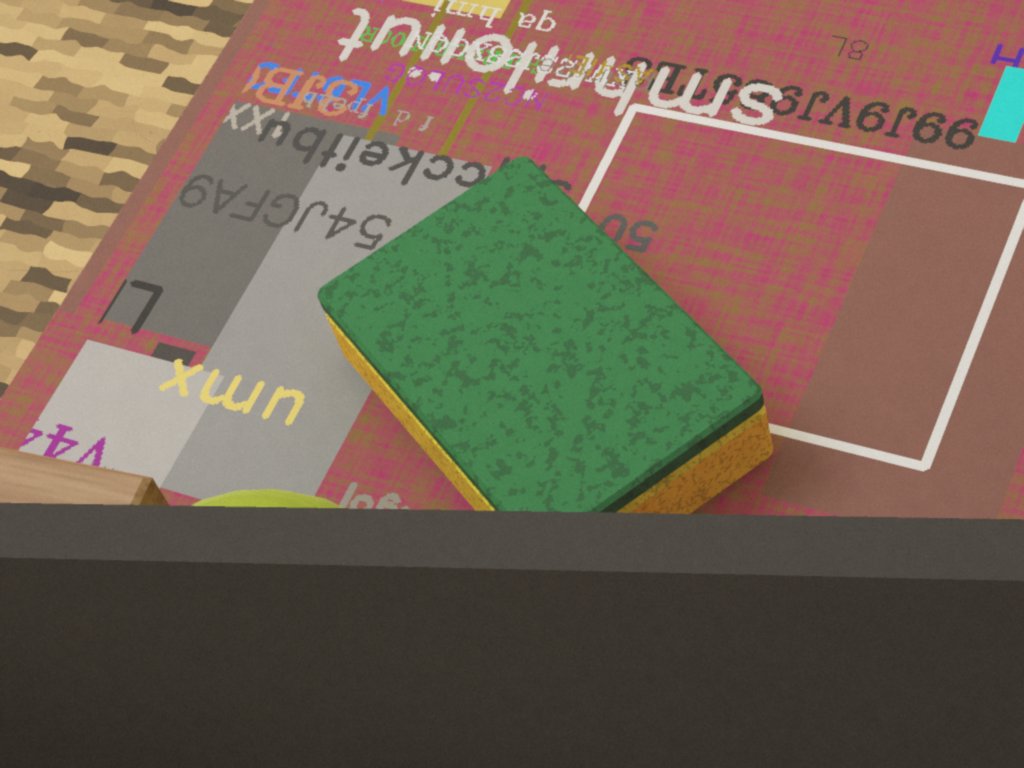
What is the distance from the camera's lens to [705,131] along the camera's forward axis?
55.1cm

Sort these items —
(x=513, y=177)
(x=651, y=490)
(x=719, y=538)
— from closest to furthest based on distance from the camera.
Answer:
1. (x=719, y=538)
2. (x=651, y=490)
3. (x=513, y=177)

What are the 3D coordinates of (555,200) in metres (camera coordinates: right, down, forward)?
(0.010, -0.042, 0.515)

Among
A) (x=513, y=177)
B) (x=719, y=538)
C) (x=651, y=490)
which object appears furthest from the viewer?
(x=513, y=177)

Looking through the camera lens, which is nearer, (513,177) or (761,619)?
(761,619)

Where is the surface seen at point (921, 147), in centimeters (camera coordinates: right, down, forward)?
(9.8, -5.6, 53.5)

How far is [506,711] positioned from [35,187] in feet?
5.495

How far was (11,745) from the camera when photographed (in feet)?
0.943

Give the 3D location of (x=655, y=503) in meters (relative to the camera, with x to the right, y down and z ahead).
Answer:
(0.030, 0.025, 0.476)

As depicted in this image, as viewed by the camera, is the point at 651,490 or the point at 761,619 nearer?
the point at 761,619

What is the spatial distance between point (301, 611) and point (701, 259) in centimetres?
29.7

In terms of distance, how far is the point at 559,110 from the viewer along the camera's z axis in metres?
0.565

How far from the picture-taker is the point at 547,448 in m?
0.476

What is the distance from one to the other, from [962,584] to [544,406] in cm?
26.5

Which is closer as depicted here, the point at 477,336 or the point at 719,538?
the point at 719,538

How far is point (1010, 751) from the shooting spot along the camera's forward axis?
0.816 feet

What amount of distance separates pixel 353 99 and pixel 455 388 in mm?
122

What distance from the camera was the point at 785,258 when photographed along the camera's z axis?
52.4cm

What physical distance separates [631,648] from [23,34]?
1.831 m

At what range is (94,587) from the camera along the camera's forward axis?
0.810 ft

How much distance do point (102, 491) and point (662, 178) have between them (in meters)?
0.160

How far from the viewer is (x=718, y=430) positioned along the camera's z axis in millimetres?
472

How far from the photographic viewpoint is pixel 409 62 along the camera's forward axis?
1.919 feet
